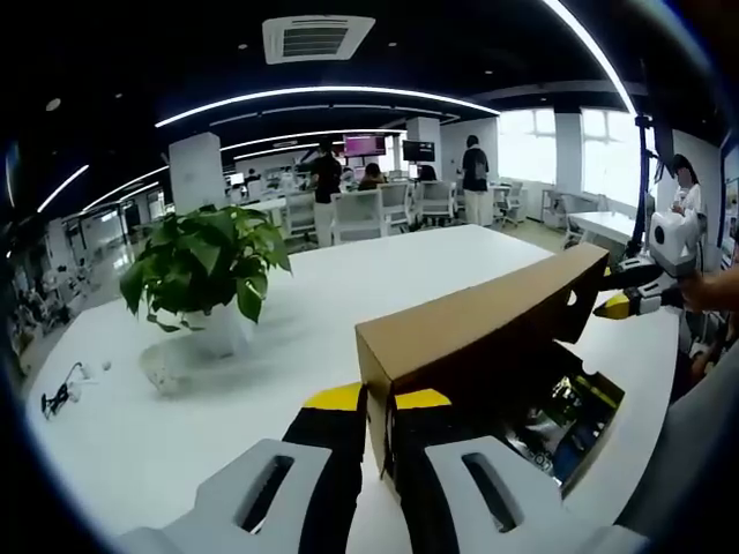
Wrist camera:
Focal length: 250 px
- pixel (x=505, y=159) distance to camera (metres): 4.80
- measured depth of pixel (x=456, y=109) (metres): 5.00
- pixel (x=424, y=221) z-depth (metres): 3.51
